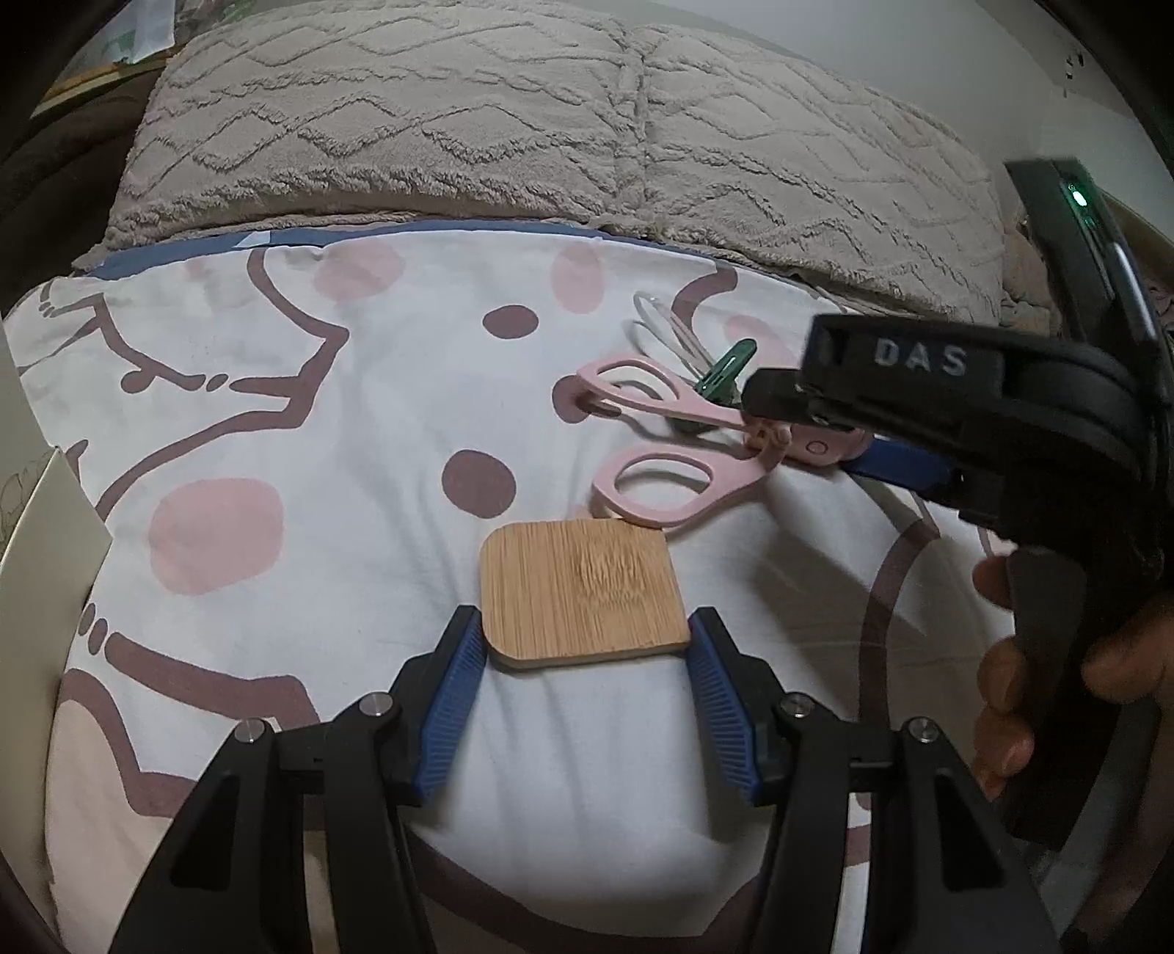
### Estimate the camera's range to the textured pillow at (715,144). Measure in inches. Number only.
14.6

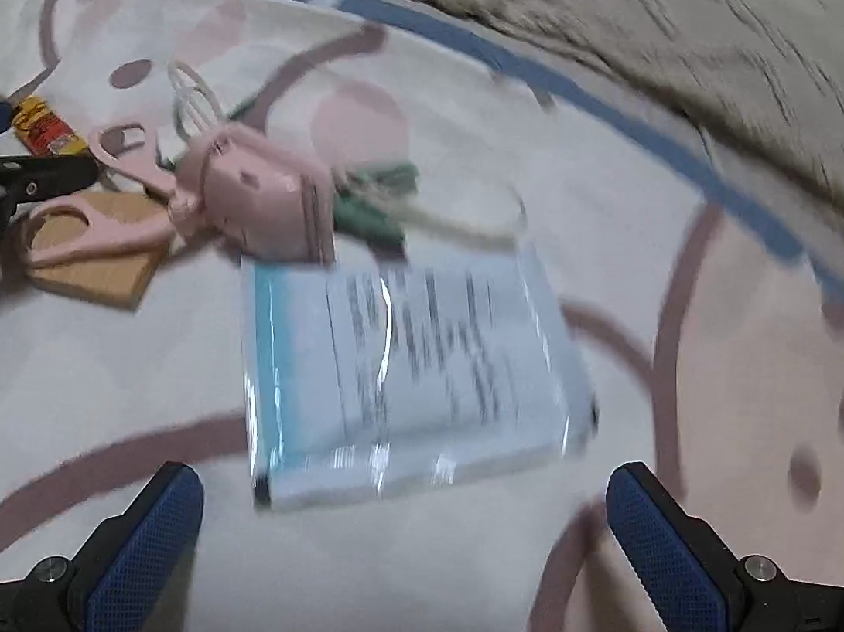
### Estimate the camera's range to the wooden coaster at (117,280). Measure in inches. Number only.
5.0

